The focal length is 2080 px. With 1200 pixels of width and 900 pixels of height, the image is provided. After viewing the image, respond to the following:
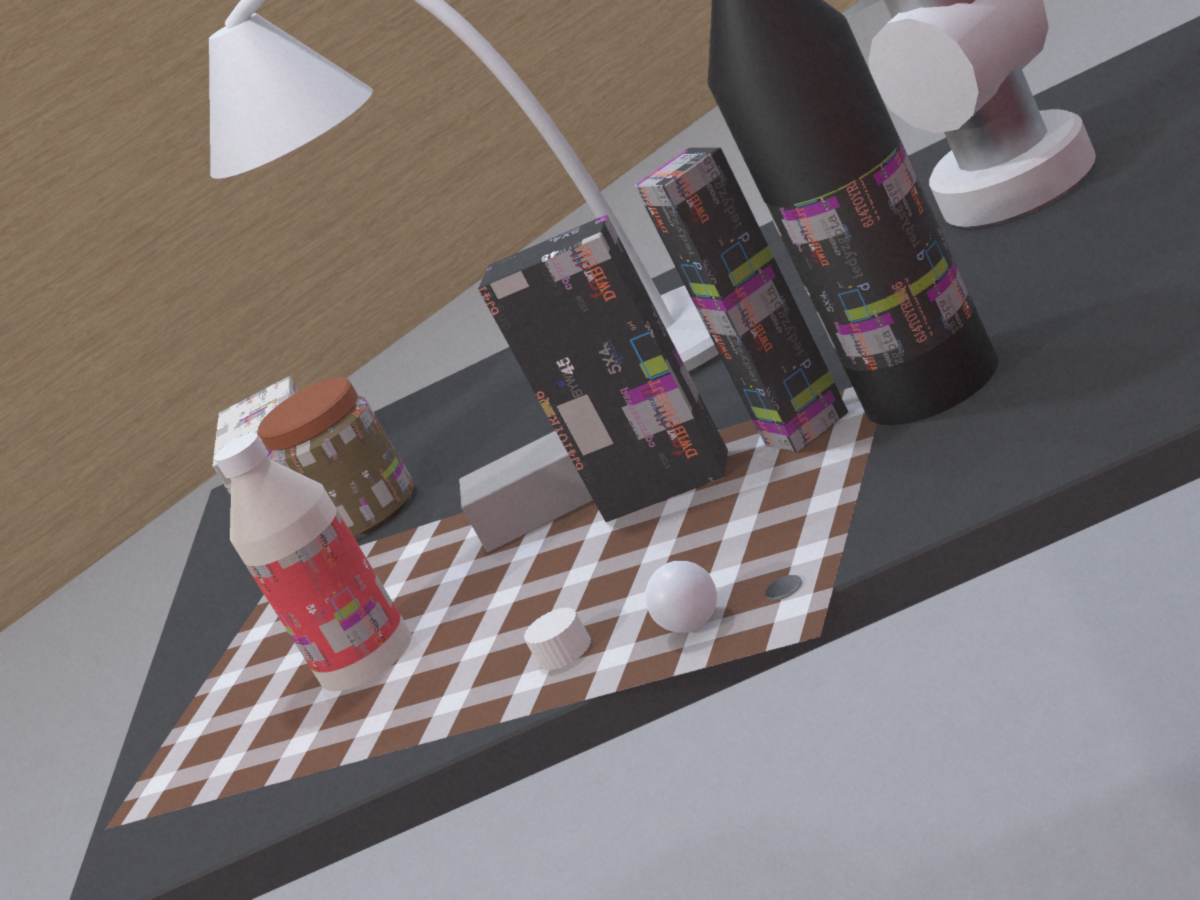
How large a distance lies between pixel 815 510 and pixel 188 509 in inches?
142.54

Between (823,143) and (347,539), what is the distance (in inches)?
14.96

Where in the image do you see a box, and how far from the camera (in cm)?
(605, 369), 128.8 cm

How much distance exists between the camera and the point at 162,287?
15.448ft

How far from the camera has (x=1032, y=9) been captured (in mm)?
1448

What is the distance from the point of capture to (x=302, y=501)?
1.267 m

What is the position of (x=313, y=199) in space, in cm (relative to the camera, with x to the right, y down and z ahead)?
(-67.5, -59.0, 490.6)

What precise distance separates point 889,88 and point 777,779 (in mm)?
1343

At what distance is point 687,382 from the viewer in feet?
4.307

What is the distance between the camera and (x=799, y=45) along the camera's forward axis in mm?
1166

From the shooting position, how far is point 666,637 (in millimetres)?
1166

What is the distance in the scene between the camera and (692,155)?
1.253 m

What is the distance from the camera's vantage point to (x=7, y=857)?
3.511 m

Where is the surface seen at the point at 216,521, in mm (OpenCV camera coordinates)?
(-314, 58, 1702)

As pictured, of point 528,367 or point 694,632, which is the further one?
point 528,367

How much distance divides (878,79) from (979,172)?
0.097 metres

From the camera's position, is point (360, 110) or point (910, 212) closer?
point (910, 212)

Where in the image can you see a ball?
(681, 596)

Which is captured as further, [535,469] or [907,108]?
[907,108]
